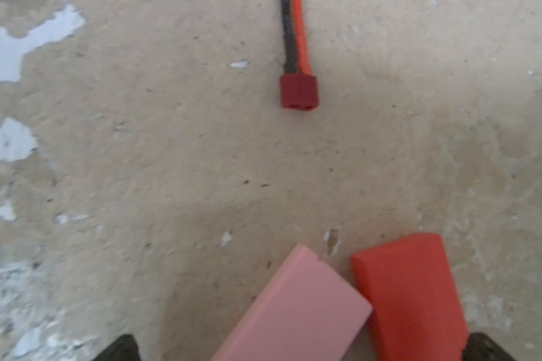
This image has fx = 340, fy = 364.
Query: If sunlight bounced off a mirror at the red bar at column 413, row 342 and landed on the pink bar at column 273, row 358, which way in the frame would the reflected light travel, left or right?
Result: left
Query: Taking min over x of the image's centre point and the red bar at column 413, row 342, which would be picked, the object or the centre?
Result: the centre
